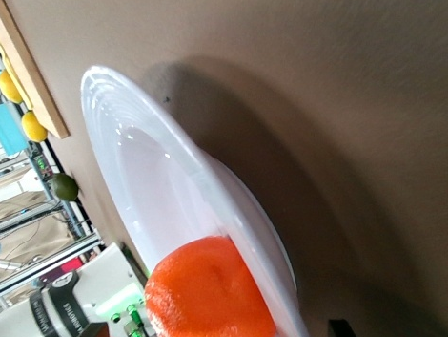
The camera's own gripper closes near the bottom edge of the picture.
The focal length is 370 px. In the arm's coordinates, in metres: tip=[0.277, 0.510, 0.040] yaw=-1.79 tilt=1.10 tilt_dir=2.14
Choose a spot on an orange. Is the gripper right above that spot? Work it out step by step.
Orange: at (207, 309)
Going straight down, the gripper lands at: (231, 318)
Error right in the picture ≈ -0.010 m
Error up in the picture ≈ 0.000 m
Picture right, in the arm's axes = (cos(yaw), sin(yaw)) = (cos(-1.79), sin(-1.79)) = (-0.217, -0.976)
Picture up, in the arm's axes = (-sin(yaw), cos(yaw)) = (0.976, -0.217)
Move = error right * picture right + error up * picture up = -0.010 * (-0.217, -0.976) + 0.000 * (0.976, -0.217) = (0.002, 0.010) m
Target = tip + move = (0.277, 0.510) + (0.002, 0.010) = (0.279, 0.520) m
Distance to move = sqrt(0.002^2 + 0.010^2) = 0.010 m
Lined up (within 0.02 m)? 0.010 < 0.02, so yes
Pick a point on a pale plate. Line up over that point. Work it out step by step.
Pale plate: at (175, 195)
Going straight down, the gripper lands at: (231, 318)
Error right in the picture ≈ -0.095 m
Error up in the picture ≈ -0.014 m, after correcting for the viewing angle (in raw pixels, the point is above the landing spot)
Picture right, in the arm's axes = (cos(yaw), sin(yaw)) = (cos(-1.79), sin(-1.79)) = (-0.217, -0.976)
Picture up, in the arm's axes = (-sin(yaw), cos(yaw)) = (0.976, -0.217)
Move = error right * picture right + error up * picture up = -0.095 * (-0.217, -0.976) + (-0.014) * (0.976, -0.217) = (0.007, 0.096) m
Target = tip + move = (0.277, 0.510) + (0.007, 0.096) = (0.284, 0.606) m
Distance to move = sqrt(0.007^2 + 0.096^2) = 0.096 m
Lined up already (within 0.02 m)? 0.096 >= 0.02, so no
